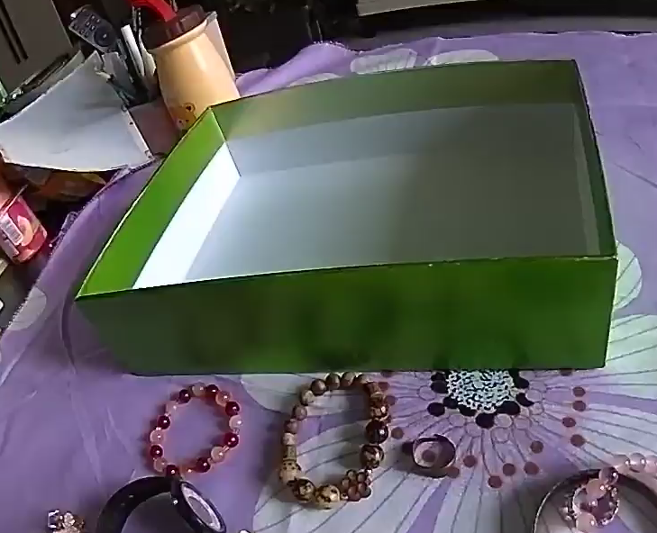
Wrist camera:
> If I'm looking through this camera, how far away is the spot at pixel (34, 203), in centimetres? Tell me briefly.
The range from the camera to the spot at pixel (34, 203) is 55.1 cm.
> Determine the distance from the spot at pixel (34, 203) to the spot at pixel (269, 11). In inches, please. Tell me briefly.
From the spot at pixel (34, 203) to the spot at pixel (269, 11) it is 60.3 in.
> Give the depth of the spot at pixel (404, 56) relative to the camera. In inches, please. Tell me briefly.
Relative to the camera, the spot at pixel (404, 56) sits at a depth of 22.9 in.
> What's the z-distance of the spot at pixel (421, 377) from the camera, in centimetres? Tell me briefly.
The spot at pixel (421, 377) lies at roughly 26.9 cm from the camera.
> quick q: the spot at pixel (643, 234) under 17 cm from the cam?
No
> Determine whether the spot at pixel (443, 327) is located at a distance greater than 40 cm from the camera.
No
